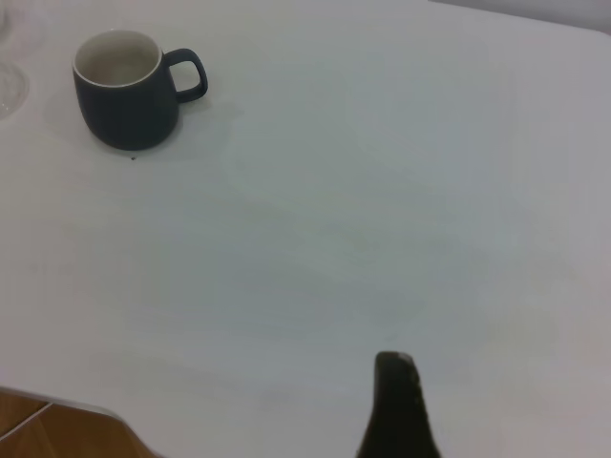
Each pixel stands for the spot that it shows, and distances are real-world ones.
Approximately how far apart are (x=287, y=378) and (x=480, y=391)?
0.157 metres

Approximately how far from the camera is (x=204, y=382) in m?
0.472

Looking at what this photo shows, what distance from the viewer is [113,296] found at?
1.666ft

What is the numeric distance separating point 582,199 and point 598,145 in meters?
0.079

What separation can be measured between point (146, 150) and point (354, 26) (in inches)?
11.72

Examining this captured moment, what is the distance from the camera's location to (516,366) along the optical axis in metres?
0.488

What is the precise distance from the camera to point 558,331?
50.6cm

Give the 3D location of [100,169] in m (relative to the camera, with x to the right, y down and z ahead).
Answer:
(-0.197, -0.064, 0.578)

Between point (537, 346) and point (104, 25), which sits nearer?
point (537, 346)

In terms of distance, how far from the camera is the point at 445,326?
1.655 ft

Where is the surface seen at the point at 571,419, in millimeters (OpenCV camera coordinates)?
(216, 148, 467)

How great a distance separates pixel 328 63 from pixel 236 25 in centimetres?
12.4

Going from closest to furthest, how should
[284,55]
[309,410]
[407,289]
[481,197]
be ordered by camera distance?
[309,410]
[407,289]
[481,197]
[284,55]

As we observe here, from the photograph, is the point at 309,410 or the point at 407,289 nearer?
the point at 309,410

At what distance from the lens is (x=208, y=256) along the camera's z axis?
532 millimetres

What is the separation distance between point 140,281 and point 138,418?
0.120m

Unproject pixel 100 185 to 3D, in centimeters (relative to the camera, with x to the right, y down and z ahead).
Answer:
(-19.4, -4.7, 56.8)

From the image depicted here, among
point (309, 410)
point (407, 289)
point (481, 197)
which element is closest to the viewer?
point (309, 410)

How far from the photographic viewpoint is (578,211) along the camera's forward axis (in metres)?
0.574

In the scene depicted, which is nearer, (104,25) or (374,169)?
(374,169)

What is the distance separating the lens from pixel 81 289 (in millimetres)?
510

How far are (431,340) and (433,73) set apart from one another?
324mm

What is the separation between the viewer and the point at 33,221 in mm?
544
